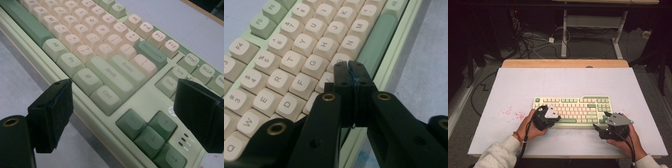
closer to viewer point (424, 130) vs the green space bar seen at (376, 38): Point (424, 130)
distance from camera to point (386, 153): 6.9 centimeters
distance from camera to point (308, 29): 13.4 centimeters
depth at the keyboard seen at (297, 59): 12.5 centimeters
estimated depth of point (244, 61): 13.1 centimeters
camera range to point (383, 36): 12.4 centimeters
nearest pick (point (369, 83), point (368, 33)): Point (369, 83)
est. distance the keyboard seen at (297, 59) to the green space bar seen at (376, 38): 6.7 centimeters
